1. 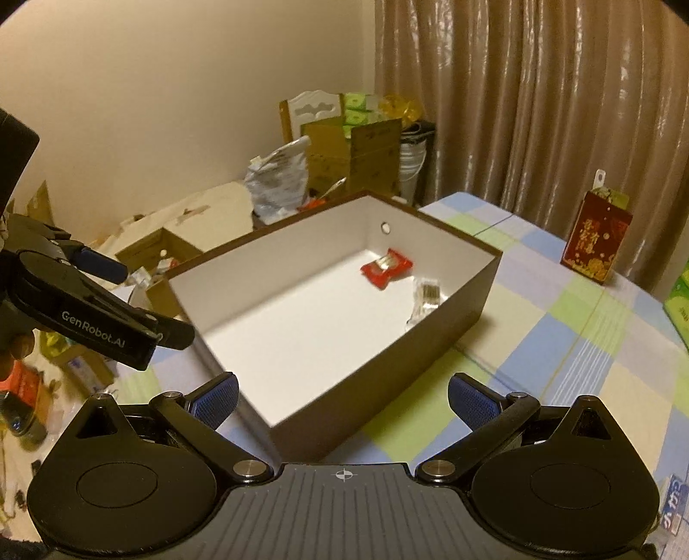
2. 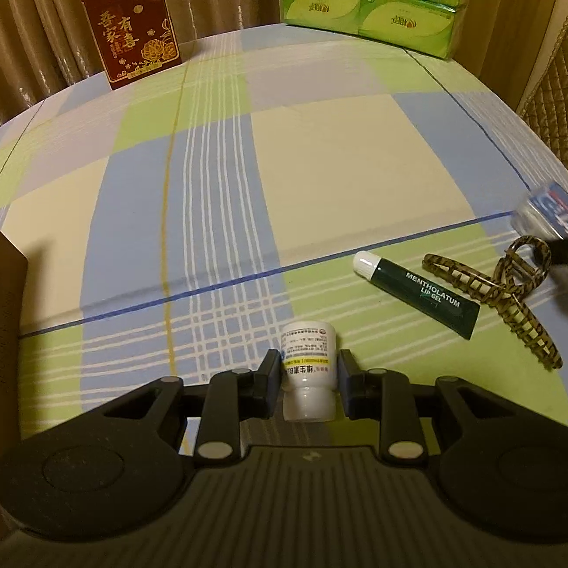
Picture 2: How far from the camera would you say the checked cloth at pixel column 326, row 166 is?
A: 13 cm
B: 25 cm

B

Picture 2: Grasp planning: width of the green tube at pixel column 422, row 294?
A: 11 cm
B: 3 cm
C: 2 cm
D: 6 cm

C

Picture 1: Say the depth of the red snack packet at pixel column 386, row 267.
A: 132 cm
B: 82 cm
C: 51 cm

C

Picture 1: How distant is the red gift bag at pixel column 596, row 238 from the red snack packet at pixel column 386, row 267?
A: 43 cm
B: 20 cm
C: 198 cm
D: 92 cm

A

